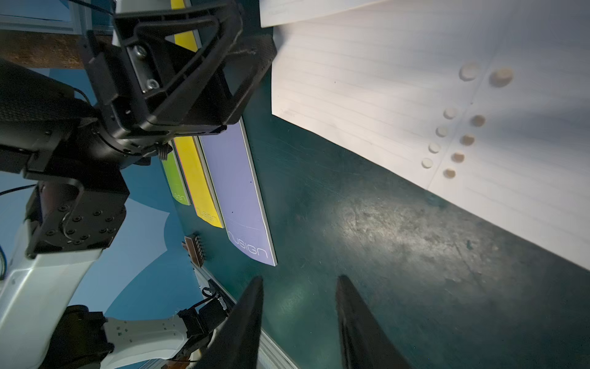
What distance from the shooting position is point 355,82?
0.459 feet

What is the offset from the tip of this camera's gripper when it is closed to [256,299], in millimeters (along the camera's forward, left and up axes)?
(-11, 16, 4)

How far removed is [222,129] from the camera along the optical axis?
0.193 metres

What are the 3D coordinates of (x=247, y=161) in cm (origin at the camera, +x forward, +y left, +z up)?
(26.4, 5.9, 1.9)

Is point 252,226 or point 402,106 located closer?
point 402,106

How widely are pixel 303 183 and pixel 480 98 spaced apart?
0.466 feet

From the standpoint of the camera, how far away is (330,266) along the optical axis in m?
0.216

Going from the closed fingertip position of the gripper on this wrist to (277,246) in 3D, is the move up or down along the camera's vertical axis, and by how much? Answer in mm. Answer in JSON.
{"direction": "down", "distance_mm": 38}

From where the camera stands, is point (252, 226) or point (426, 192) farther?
point (252, 226)

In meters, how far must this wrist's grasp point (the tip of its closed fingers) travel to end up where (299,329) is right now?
0.266

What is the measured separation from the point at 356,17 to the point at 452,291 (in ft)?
0.577

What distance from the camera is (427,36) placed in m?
0.106

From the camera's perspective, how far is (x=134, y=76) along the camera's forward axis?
12.2cm

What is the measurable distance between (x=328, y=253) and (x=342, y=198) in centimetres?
6.5

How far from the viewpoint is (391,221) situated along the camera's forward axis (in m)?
0.152

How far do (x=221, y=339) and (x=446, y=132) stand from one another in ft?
0.447

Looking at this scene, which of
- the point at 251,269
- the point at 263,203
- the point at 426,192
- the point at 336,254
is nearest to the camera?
the point at 426,192

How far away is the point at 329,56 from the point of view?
147 millimetres

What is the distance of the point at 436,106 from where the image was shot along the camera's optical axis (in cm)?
11.3

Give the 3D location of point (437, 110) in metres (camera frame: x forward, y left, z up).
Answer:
(0.113, -0.078, 0.034)

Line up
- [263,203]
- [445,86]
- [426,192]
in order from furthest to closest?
[263,203]
[426,192]
[445,86]

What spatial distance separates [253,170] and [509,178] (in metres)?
0.228

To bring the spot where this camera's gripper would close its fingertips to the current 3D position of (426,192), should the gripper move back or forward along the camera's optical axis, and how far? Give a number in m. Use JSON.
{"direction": "forward", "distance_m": 0.036}

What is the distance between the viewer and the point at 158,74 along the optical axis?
129mm

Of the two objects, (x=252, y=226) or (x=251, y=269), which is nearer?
(x=252, y=226)

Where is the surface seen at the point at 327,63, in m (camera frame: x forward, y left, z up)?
(0.150, -0.024, 0.077)

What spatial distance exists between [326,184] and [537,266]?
13.1 cm
